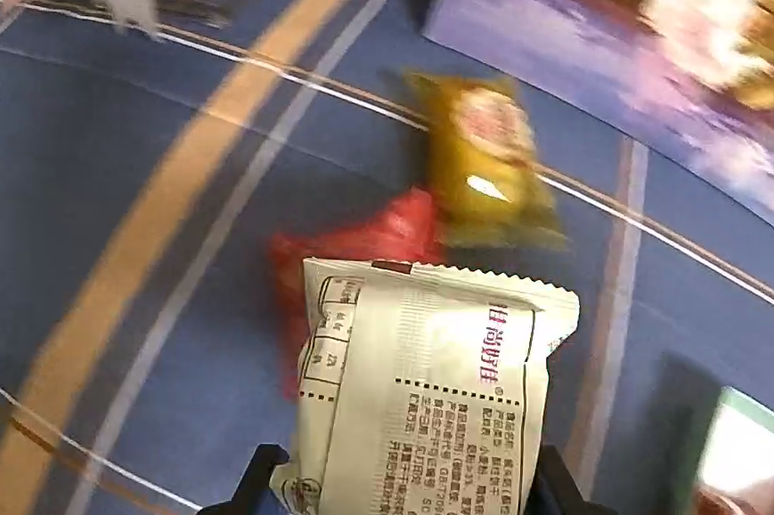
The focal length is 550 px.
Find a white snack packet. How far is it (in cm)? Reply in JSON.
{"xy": [430, 438], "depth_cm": 10.4}
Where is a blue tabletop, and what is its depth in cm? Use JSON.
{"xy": [4, 242], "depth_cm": 21.7}
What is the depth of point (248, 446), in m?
0.213
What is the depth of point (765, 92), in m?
0.268
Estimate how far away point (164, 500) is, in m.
0.197
